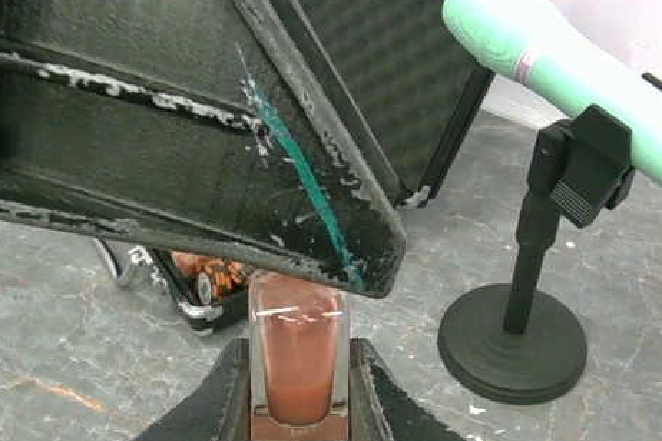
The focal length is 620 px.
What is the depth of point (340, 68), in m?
0.63
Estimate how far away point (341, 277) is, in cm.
11.1
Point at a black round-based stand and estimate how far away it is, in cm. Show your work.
Location: (517, 368)
Edges: (439, 345), (586, 345)
Size in the image = 586 − 439 = 147 px
Real size ≈ 10.8 cm
Depth = focal length × real size / size in the image = 620 × 10.8 / 147 = 45.6 cm
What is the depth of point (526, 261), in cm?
40.7
